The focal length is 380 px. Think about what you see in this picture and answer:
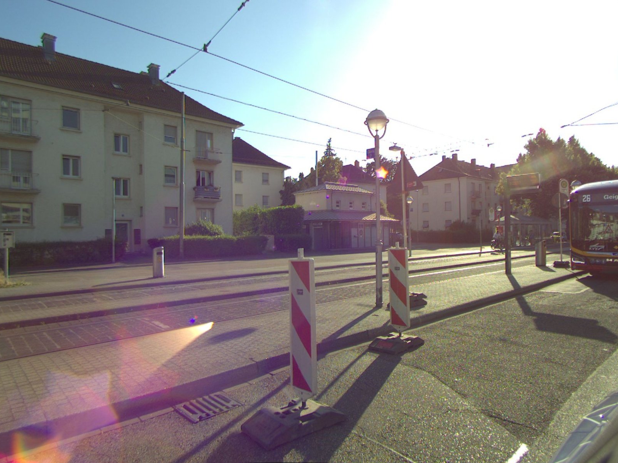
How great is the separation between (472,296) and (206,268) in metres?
11.9

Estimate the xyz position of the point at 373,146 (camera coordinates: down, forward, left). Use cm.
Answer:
(-165, 783, -130)

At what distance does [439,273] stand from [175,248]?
15.8 m

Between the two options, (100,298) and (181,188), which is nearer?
(100,298)

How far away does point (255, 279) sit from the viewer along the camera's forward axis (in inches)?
511

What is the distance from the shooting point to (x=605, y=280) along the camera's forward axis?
12194 millimetres

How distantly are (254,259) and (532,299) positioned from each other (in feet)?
50.8

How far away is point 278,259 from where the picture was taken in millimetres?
21895

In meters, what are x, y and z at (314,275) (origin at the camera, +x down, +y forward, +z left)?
(1.45, 13.17, -0.18)

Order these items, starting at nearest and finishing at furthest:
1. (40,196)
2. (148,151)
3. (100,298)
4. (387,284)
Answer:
(100,298) < (387,284) < (40,196) < (148,151)

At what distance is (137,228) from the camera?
85.4ft

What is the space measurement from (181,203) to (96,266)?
6356 mm

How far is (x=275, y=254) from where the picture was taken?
26.5 m

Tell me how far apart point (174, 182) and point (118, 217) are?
4.64 meters

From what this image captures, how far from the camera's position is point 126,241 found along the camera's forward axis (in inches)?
1019

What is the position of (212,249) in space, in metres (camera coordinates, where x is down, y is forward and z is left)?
(1.15, 24.54, 6.25)

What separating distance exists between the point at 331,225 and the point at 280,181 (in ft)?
59.0

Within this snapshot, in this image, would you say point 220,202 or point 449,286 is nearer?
point 449,286

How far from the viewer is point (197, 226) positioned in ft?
84.9

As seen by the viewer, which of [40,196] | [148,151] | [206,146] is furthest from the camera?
[206,146]

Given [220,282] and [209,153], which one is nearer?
[220,282]

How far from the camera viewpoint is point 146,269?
1701 centimetres

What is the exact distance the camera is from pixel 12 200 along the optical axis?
20728 mm
